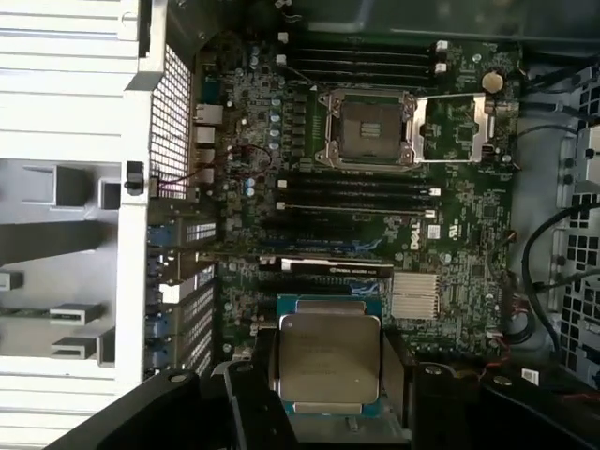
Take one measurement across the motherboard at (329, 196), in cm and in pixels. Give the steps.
Actual span ~ 29.5 cm
Opposite edges: (208, 196), (510, 196)
Span in the image = 510 - 208 = 302 px
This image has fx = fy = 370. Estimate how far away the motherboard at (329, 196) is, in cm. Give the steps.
Depth = focal length * actual span / span in the image = 370 * 29.5 / 302 = 36.1 cm
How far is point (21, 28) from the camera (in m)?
0.38
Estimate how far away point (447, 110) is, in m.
0.36
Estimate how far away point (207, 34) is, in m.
0.30
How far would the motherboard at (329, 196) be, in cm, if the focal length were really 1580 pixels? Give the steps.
Depth = focal length * actual span / span in the image = 1580 * 29.5 / 302 = 154.3 cm
